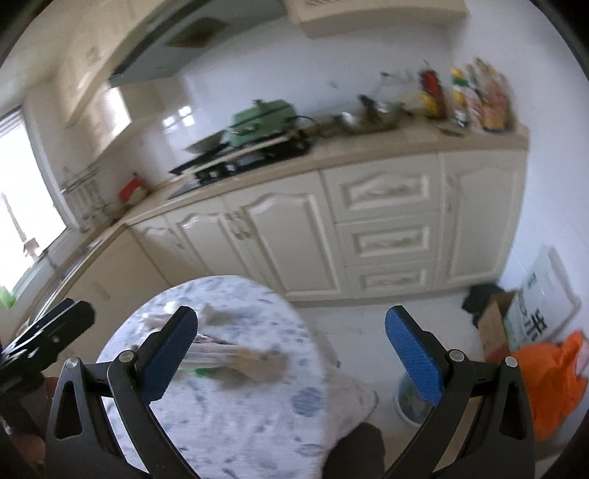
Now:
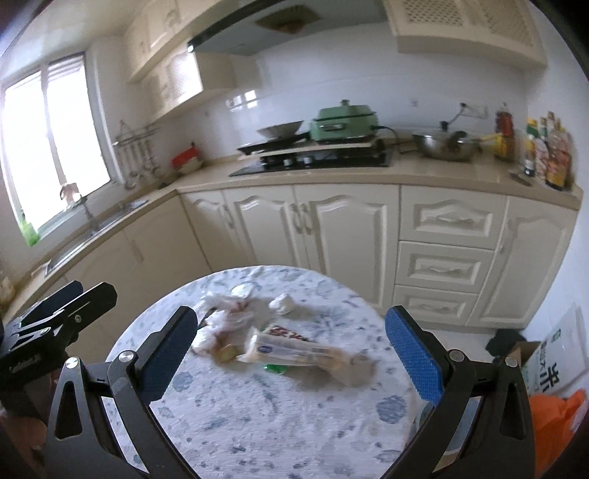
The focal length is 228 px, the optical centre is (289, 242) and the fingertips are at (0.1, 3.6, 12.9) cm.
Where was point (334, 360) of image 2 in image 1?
[241, 358]
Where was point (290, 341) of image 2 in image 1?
[204, 346]
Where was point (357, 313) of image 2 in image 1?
[270, 309]
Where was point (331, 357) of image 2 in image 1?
[239, 356]
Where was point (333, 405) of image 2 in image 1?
[251, 401]
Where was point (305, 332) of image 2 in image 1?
[225, 336]
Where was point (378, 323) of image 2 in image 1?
[290, 316]
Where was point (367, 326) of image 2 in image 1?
[279, 320]
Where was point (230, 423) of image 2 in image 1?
[174, 426]
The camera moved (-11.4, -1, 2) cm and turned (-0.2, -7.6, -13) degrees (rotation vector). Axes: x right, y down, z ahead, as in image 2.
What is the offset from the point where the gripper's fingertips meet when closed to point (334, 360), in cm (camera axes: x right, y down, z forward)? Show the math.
Match in image 1: (241, 358)
Lens distortion: too large to triangulate
Depth by eye ≈ 24.9 cm
Right of the camera ≈ 5.5 cm
Down from the camera ≈ 14.5 cm
From the fingertips = (right, down, depth) − fingertips = (5.5, 14.5, 24.9) − (0.1, 3.6, 12.9) = (5.4, 10.9, 12.0) cm
Is that point where the fingertips would close? no
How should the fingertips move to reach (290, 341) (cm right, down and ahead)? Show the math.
Match in image 1: (204, 346)
Lens distortion: too large to triangulate
Depth by eye ≈ 27.3 cm
Right of the camera ≈ 0.2 cm
Down from the camera ≈ 12.7 cm
From the fingertips = (right, down, depth) − fingertips = (0.2, 12.7, 27.3) − (0.1, 3.6, 12.9) = (0.1, 9.1, 14.4) cm
Is that point where the fingertips would close? no
